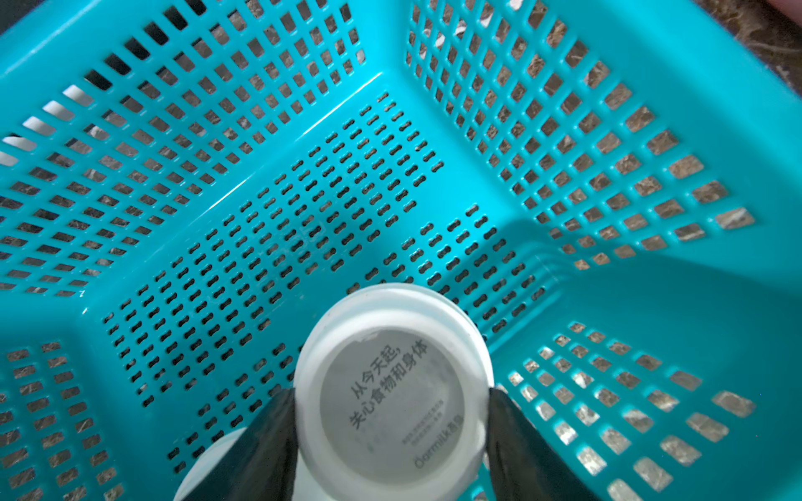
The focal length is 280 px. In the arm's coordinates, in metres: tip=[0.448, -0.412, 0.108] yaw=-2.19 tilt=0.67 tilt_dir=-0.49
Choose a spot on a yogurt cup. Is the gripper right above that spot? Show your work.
Yogurt cup: pixel (391, 347)
Spot straight below the gripper: (394, 399)
Error right in the image: about -0.001 m
Error up in the image: about 0.017 m
Image right, in the arm's axes = (cos(yaw), sin(yaw)) = (cos(-2.19), sin(-2.19)) = (-0.580, -0.814)
Image up, in the arm's axes = (-sin(yaw), cos(yaw)) = (0.814, -0.580)
Move = error right * image right + error up * image up = -0.001 * (-0.580, -0.814) + 0.017 * (0.814, -0.580) = (0.014, -0.009) m
Goal = tip + move = (0.448, -0.412) + (0.014, -0.009) = (0.462, -0.421) m
Distance to move = sqrt(0.014^2 + (-0.009)^2) = 0.017 m
Lined up (within 0.02 m)? 0.017 < 0.02, so yes
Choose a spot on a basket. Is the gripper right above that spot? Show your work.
Basket: pixel (564, 130)
Spot straight below the gripper: (394, 399)
Error right in the image: about 0.073 m
Error up in the image: about 0.099 m
Image right, in the arm's axes = (cos(yaw), sin(yaw)) = (cos(-2.19), sin(-2.19)) = (-0.580, -0.814)
Image up, in the arm's axes = (-sin(yaw), cos(yaw)) = (0.814, -0.580)
Move = error right * image right + error up * image up = 0.073 * (-0.580, -0.814) + 0.099 * (0.814, -0.580) = (0.038, -0.117) m
Goal = tip + move = (0.448, -0.412) + (0.038, -0.117) = (0.486, -0.529) m
Distance to move = sqrt(0.038^2 + (-0.117)^2) = 0.123 m
Lined up (within 0.02 m)? 0.123 >= 0.02, so no
